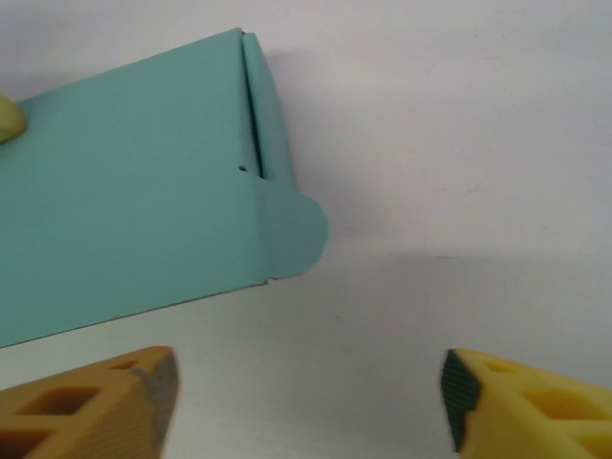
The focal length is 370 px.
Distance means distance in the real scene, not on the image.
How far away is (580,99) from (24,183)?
0.26 metres

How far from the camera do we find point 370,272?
168 mm

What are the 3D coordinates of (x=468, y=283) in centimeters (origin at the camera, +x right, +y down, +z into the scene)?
(6.8, 2.3, 15.8)

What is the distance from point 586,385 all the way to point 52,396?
10.3cm

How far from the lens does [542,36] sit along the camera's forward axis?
7.65 inches

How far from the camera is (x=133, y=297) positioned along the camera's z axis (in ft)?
0.43

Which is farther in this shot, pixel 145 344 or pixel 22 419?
pixel 145 344

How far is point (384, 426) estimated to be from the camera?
144mm

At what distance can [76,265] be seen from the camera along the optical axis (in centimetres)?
14.4

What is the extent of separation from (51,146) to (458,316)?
0.648 ft

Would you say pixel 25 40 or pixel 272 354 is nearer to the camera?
pixel 272 354

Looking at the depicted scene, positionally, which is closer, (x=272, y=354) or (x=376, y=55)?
(x=272, y=354)

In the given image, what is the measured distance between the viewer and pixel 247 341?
0.17 m

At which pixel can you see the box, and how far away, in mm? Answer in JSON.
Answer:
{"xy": [134, 210], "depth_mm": 147}

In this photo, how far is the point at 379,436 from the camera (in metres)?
0.14

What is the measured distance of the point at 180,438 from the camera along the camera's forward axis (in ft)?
0.52

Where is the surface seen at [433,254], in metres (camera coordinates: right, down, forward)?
(0.056, 0.011, 0.165)
